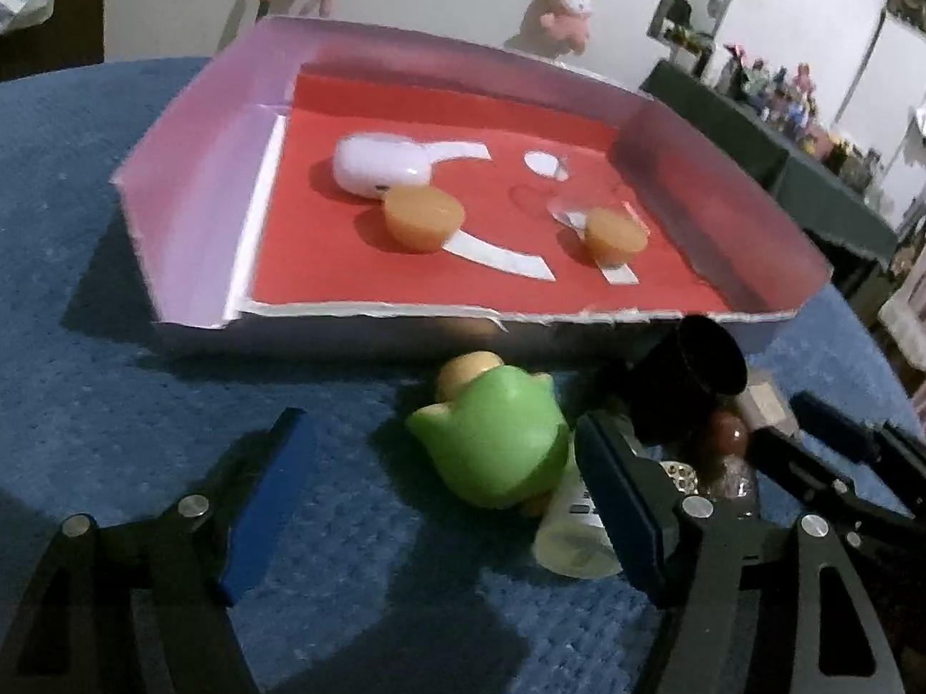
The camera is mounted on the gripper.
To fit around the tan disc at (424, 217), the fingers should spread 4 centimetres.
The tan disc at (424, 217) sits 19 centimetres from the camera.
